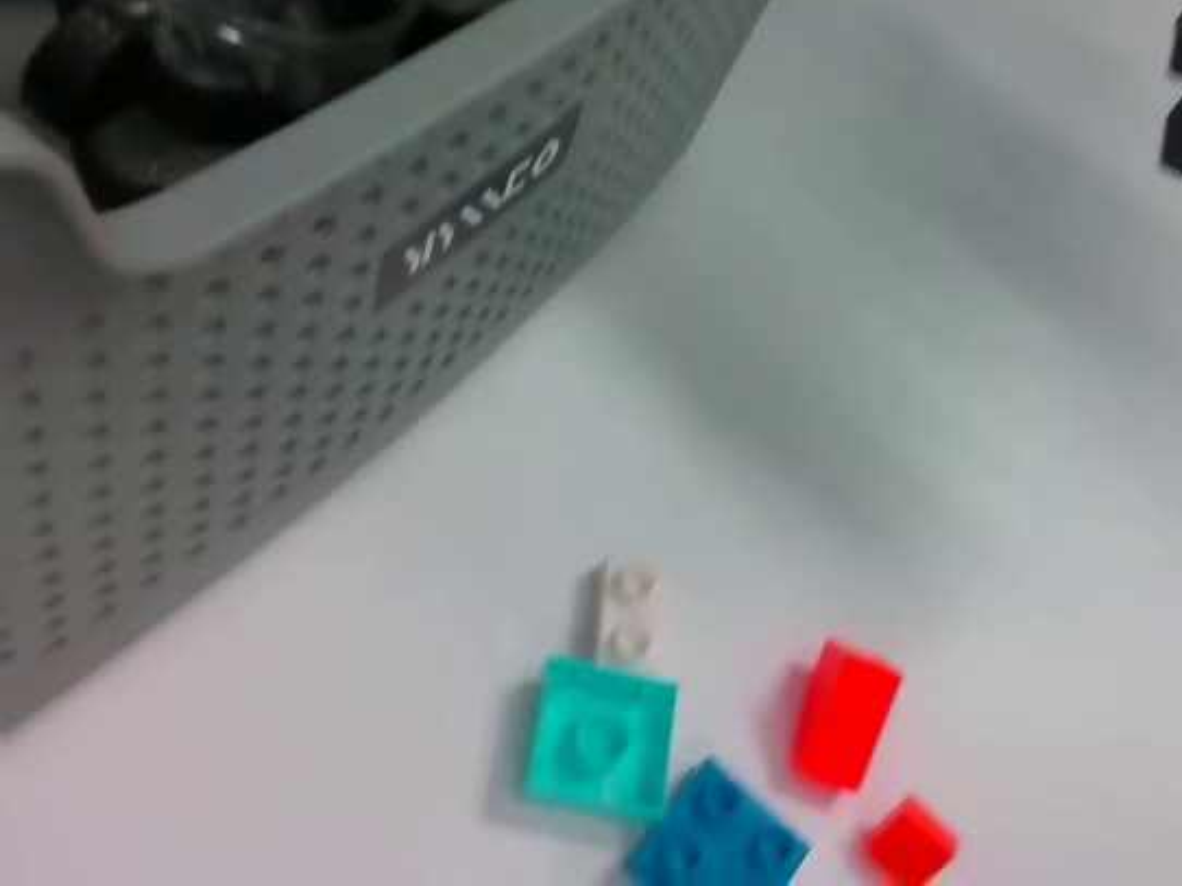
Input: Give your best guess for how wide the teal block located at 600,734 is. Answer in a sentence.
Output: That'd be about 3.2 centimetres.
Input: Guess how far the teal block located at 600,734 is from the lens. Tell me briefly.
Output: Approximately 30.8 centimetres.
